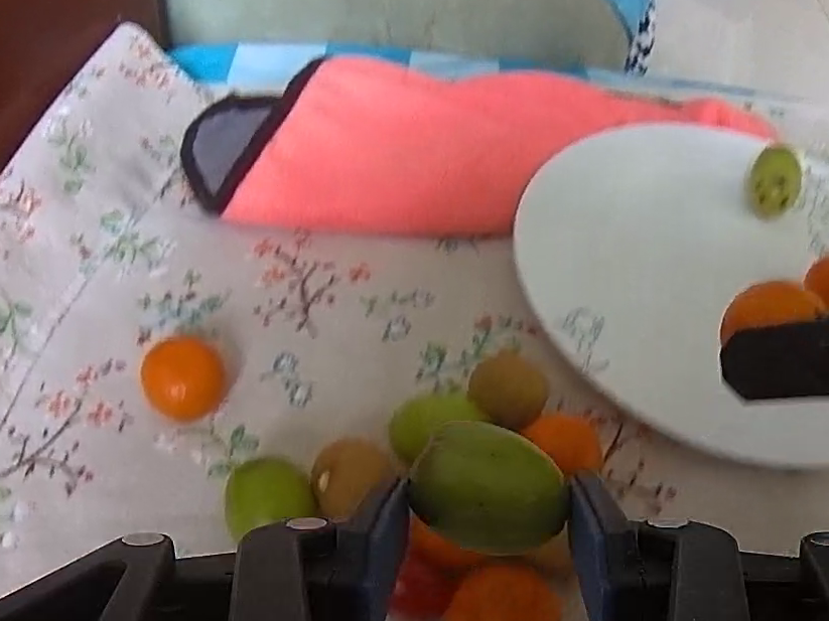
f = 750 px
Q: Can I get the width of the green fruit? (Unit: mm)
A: Best guess: 32 mm.
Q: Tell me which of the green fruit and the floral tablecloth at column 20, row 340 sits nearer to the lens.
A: That's the green fruit.
